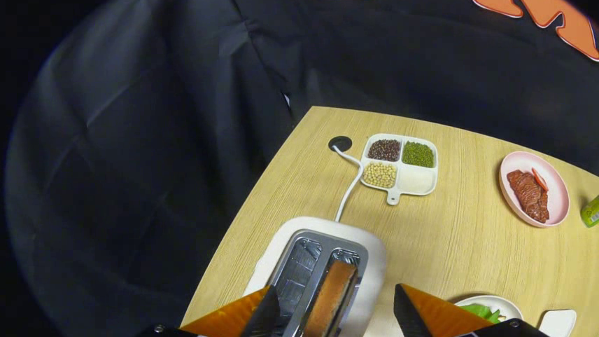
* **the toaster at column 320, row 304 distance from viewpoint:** 13.7 cm.
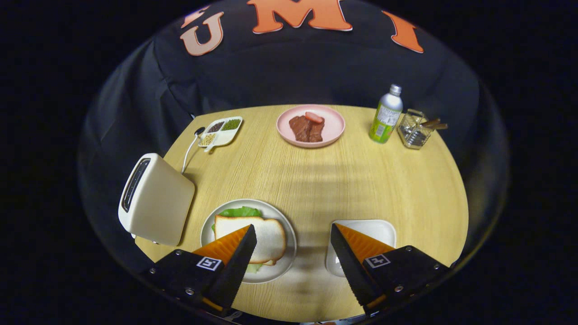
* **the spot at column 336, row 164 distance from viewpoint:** 35.6 cm.
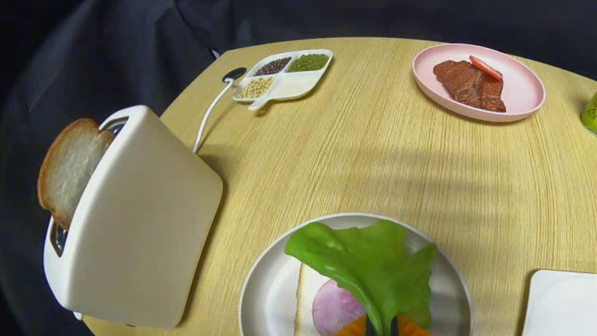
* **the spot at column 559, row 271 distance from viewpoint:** 15.1 cm.
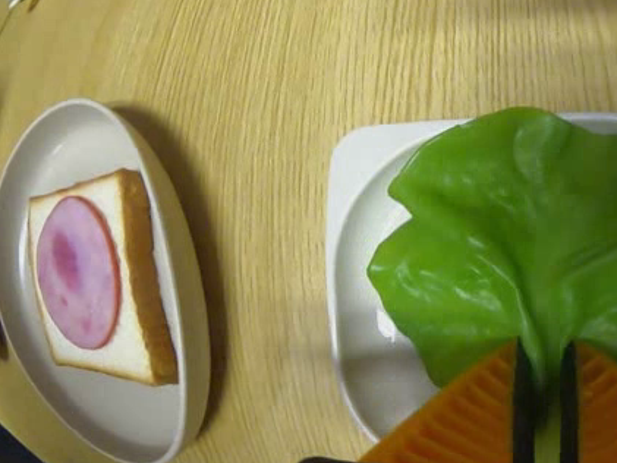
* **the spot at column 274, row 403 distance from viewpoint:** 19.3 cm.
